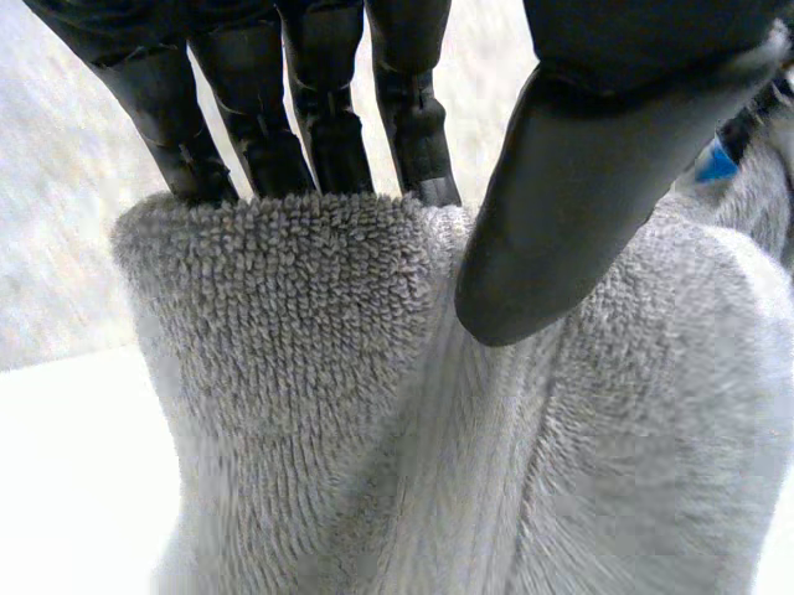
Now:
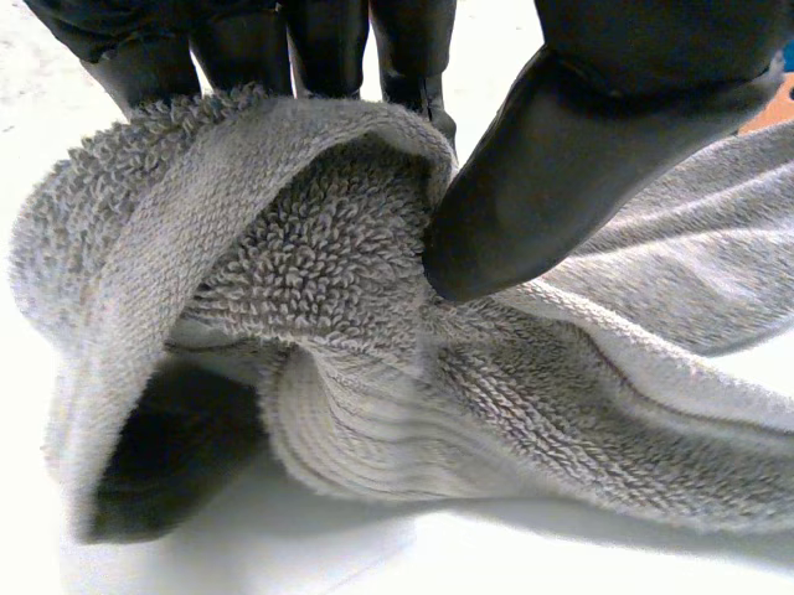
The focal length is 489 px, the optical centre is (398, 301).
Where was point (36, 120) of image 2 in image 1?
out of view
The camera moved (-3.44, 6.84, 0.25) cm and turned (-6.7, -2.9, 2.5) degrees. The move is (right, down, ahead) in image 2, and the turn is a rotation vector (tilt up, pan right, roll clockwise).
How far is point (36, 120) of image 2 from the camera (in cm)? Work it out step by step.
Same point in image 1: out of view, so can't triangulate
Estimated depth ≈ 49.0 cm
